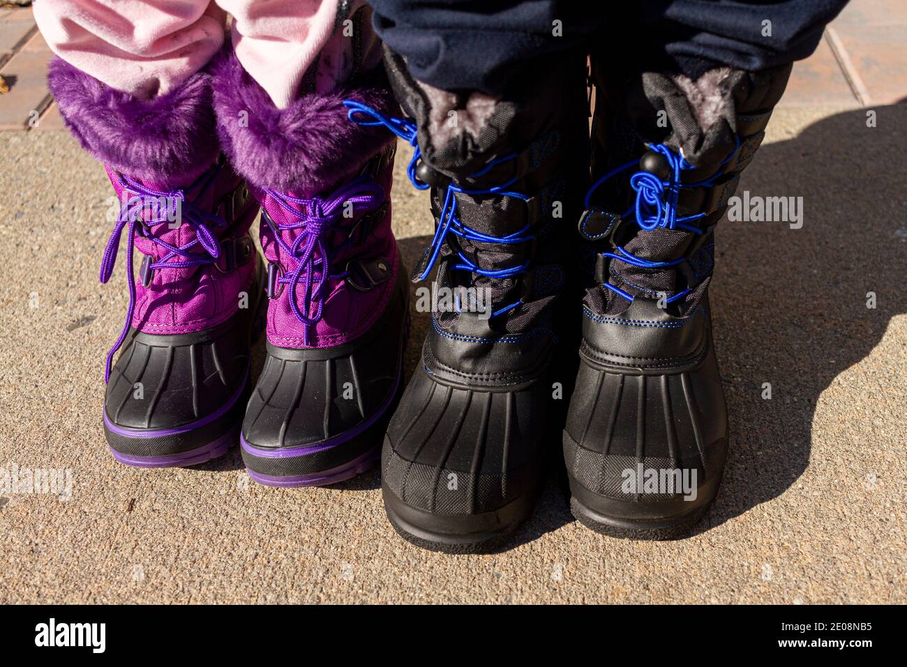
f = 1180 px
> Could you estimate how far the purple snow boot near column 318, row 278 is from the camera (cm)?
Approx. 79.4 cm.
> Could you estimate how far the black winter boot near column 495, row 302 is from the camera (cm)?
Approx. 75.6 cm.
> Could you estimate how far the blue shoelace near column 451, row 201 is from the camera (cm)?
Approx. 73.4 cm.
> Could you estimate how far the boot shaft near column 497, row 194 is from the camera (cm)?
Approx. 70.8 cm.
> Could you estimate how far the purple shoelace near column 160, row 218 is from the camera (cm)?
Approx. 80.3 cm.
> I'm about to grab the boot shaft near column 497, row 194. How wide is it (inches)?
Approx. 3.9 in.
